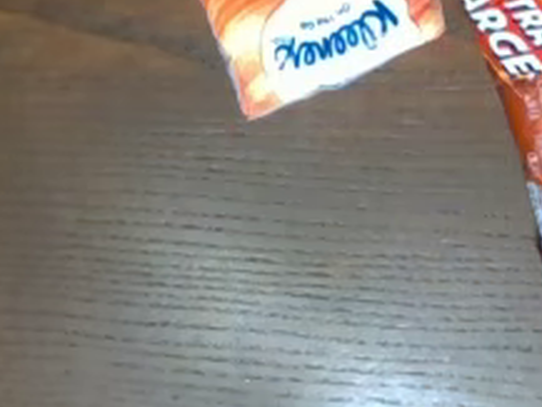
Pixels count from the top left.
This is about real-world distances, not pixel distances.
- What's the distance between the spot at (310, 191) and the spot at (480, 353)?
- 66 millimeters
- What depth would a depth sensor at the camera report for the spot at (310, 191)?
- 226 millimeters
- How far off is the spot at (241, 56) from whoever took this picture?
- 189 millimeters
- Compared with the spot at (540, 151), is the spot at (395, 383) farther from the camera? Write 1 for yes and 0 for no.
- 1
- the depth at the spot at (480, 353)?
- 234 millimeters
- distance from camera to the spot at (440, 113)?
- 217 millimeters
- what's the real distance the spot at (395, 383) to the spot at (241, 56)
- 108 millimeters
